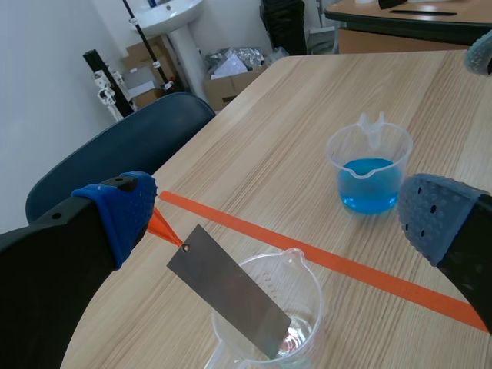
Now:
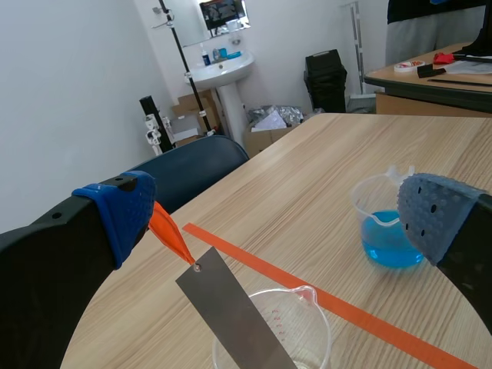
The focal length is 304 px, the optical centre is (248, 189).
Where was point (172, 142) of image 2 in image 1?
[128, 99]
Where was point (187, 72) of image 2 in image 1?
[132, 18]
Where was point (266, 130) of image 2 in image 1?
[226, 76]
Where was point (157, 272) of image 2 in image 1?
[140, 245]
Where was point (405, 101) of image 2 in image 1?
[367, 36]
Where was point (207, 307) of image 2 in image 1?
[202, 284]
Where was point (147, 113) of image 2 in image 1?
[94, 70]
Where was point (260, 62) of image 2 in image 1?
[210, 0]
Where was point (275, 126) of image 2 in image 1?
[235, 71]
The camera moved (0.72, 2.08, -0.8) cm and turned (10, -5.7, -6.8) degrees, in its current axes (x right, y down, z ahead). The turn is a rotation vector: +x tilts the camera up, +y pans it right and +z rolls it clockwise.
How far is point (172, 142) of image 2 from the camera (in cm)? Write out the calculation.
Same point in image 1: (128, 99)
Lens distortion: small
Corrected for the turn = (128, 99) rotated by (-10, 5.7, 6.8) degrees = (173, 145)
Parallax in y = 145 − 142 = 3 px, too small to triangulate
Depth ≈ 212.8 cm
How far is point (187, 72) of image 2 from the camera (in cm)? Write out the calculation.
Same point in image 1: (132, 18)
Lens distortion: small
Corrected for the turn = (132, 18) rotated by (-10, 5.7, 6.8) degrees = (189, 77)
Parallax in y = 77 − 72 = 5 px, too small to triangulate
Depth ≈ 182.1 cm
